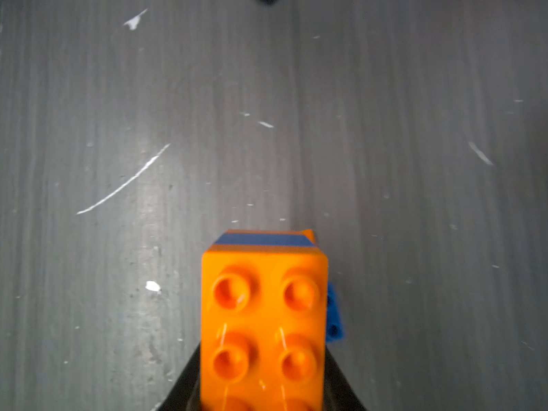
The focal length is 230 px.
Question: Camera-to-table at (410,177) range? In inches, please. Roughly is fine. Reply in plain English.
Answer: It's about 7 in away.

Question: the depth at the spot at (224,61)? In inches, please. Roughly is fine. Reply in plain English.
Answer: Depth: 7 in.

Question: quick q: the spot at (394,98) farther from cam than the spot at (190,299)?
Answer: yes

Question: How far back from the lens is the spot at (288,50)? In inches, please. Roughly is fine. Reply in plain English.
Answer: 7 in.

